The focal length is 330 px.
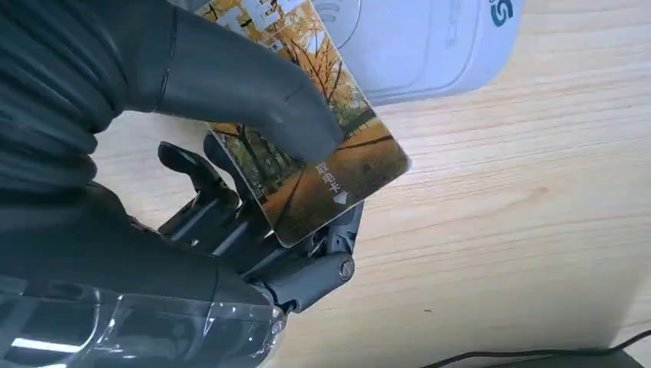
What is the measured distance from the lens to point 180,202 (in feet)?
0.660

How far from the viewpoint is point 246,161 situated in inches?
4.92

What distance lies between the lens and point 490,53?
0.134 meters

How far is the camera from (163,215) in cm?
20.5

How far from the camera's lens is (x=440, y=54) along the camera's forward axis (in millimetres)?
134

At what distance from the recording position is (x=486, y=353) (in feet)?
1.110
